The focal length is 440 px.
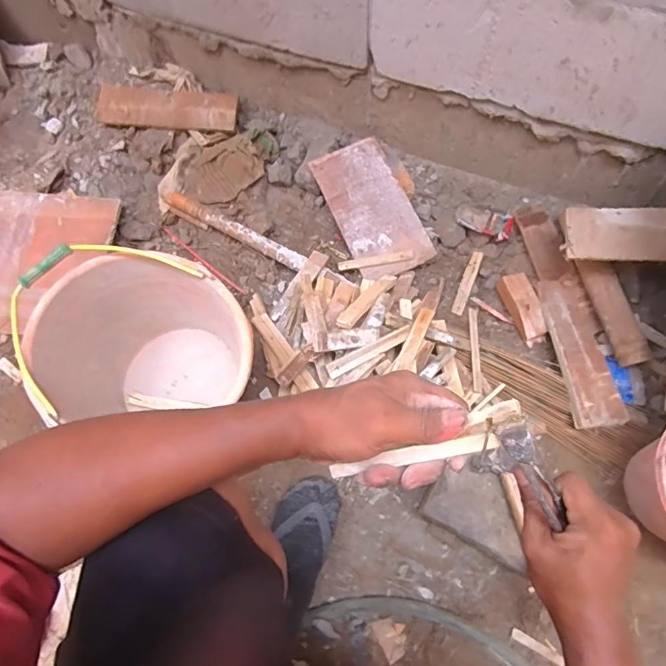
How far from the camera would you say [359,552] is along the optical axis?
75.8 centimetres

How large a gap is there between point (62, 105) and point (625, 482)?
1.509 metres

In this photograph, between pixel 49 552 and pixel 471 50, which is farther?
pixel 471 50

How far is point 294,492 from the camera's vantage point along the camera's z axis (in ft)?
2.536

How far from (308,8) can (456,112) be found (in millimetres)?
349

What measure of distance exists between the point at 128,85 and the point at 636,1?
108.1cm

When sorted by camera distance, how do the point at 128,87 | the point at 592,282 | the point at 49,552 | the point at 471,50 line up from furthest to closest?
the point at 128,87 → the point at 592,282 → the point at 471,50 → the point at 49,552

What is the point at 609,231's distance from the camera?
81.9 centimetres

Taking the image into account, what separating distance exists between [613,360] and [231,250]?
0.833 m

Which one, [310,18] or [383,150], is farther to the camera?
[383,150]

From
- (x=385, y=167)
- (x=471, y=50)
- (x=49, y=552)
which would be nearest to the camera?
(x=49, y=552)

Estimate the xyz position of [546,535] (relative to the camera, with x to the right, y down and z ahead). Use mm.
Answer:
(155, 147, 310)

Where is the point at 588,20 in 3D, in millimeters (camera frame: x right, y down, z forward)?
(399, -485, 696)

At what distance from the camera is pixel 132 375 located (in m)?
0.862

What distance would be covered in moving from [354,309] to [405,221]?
32.6 centimetres

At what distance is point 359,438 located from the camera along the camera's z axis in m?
0.285

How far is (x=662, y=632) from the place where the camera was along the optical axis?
2.281 ft

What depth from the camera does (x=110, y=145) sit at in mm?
1103

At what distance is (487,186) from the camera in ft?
3.411

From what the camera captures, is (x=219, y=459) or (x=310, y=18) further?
(x=310, y=18)

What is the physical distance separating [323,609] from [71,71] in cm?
137.6

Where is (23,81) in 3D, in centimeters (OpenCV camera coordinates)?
(-80.1, -64.9, 121.9)

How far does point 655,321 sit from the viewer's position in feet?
3.094
